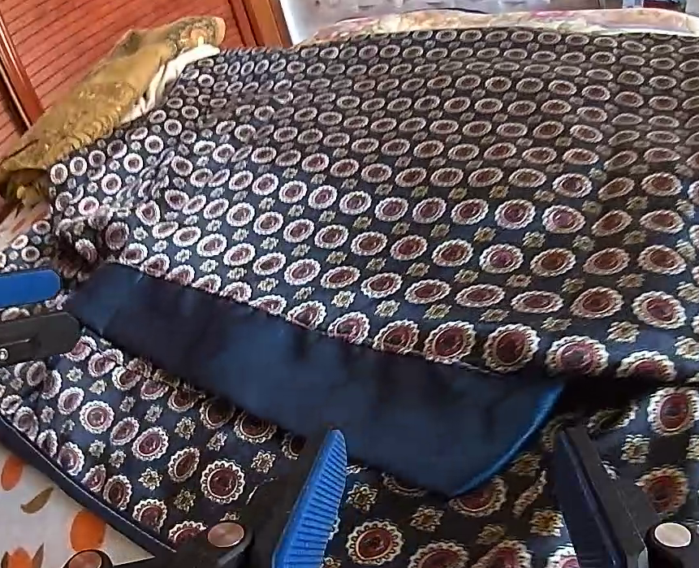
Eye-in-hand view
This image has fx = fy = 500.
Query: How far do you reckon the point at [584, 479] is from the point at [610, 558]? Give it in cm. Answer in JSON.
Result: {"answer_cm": 2.0}
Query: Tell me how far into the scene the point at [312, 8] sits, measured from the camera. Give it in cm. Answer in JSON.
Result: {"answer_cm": 230.1}
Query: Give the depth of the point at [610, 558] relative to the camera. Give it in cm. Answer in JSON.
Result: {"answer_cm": 6.7}
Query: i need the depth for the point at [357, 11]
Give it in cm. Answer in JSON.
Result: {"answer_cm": 222.5}
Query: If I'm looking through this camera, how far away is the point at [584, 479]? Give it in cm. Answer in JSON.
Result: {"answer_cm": 8.6}
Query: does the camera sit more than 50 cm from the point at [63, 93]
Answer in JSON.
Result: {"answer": true}
